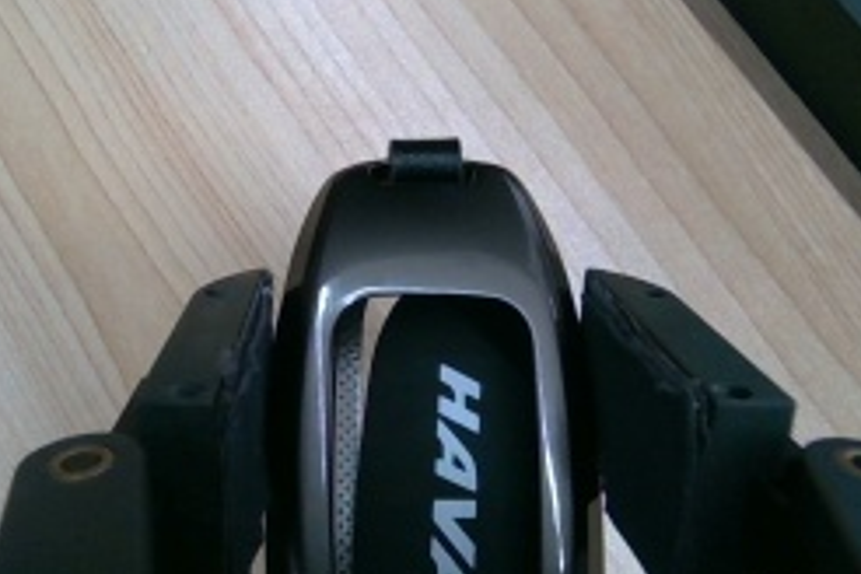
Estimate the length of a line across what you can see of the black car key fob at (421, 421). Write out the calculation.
True size ≈ 3.3 cm
Edges: (274, 421), (579, 421)
Size in pixels = 579 − 274 = 305 px
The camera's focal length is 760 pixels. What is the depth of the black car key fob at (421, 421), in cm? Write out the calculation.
Distance = focal length × true size / size in pixels = 760 × 3.3 / 305 = 8.2 cm
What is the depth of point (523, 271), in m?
0.087
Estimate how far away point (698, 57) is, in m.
0.195
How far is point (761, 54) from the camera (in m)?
0.195
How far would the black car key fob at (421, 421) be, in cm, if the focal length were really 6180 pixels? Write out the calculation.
Distance = focal length × true size / size in pixels = 6180 × 3.3 / 305 = 66.9 cm
